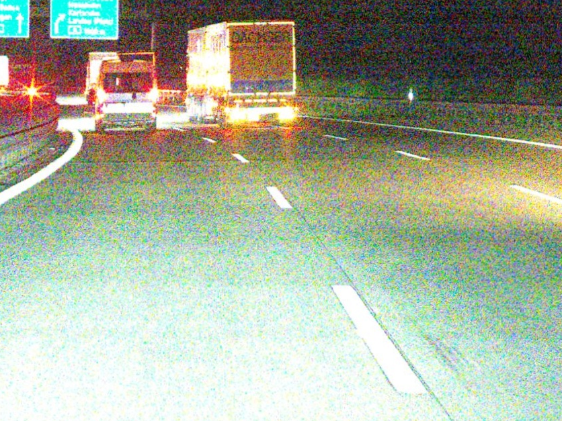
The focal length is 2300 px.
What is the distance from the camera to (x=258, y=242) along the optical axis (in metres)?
23.3

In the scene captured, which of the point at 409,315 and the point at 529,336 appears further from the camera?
the point at 409,315

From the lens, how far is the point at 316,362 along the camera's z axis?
13120 millimetres

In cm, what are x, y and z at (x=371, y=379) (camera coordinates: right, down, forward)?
(48, 90, 1233)

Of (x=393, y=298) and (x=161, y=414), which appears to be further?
(x=393, y=298)

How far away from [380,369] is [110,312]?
355 cm

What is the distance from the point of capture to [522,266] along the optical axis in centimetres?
2025

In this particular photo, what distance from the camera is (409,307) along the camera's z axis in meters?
16.5

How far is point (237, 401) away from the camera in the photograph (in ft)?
37.7

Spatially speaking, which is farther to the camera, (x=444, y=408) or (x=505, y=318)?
(x=505, y=318)

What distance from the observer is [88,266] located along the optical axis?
65.3 feet

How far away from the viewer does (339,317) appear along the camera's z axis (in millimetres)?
15744

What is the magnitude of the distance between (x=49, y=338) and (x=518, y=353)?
9.44ft

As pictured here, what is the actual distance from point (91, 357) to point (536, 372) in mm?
2557

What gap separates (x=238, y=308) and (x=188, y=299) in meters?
0.65

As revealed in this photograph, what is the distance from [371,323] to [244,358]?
7.32 feet

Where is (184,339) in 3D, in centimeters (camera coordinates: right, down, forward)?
(-60, 79, 1427)

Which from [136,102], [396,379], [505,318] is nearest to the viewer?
[396,379]

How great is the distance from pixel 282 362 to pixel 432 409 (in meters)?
2.03

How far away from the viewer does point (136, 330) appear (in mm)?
14908

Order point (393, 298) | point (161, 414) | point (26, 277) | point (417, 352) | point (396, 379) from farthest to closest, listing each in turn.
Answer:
point (26, 277) → point (393, 298) → point (417, 352) → point (396, 379) → point (161, 414)

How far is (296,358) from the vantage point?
1337 cm

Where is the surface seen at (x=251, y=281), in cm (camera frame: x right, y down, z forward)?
(-24, 57, 1840)
